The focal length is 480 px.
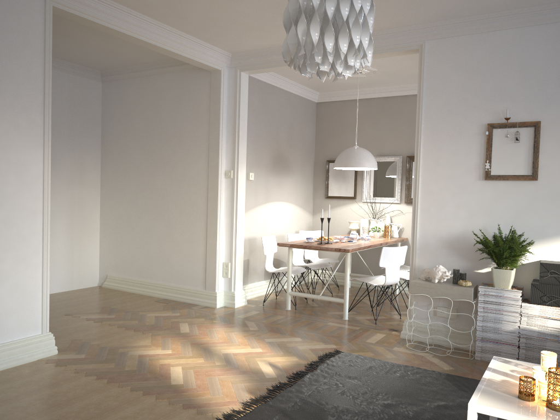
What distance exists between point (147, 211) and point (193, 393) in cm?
330

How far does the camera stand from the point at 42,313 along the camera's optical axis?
362 centimetres

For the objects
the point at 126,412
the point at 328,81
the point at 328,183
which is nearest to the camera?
the point at 126,412

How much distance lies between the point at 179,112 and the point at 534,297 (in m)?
4.09

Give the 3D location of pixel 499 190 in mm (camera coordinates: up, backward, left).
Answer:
(228, -4003, -1808)

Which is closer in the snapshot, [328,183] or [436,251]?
[436,251]

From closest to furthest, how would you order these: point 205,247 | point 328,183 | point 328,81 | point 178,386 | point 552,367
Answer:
point 552,367, point 178,386, point 205,247, point 328,81, point 328,183

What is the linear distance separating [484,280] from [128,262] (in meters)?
4.18

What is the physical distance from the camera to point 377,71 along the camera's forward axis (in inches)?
229

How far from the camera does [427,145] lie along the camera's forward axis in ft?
14.1

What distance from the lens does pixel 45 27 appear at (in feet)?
11.6

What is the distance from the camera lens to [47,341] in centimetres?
365

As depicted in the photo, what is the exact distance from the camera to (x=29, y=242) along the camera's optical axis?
352 centimetres

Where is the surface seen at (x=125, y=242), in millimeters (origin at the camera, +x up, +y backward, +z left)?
(-316, -6153, 1960)

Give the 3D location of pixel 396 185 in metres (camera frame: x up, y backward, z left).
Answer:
(0.44, -6.59, -1.59)

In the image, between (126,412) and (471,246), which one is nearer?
(126,412)

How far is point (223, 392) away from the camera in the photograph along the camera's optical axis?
3071 mm

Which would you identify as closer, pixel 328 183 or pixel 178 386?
pixel 178 386

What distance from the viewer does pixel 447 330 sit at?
4.22 meters

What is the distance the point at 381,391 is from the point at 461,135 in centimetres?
226

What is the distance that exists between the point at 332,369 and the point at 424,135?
2.19m

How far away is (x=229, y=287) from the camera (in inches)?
215

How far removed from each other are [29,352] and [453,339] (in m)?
3.39
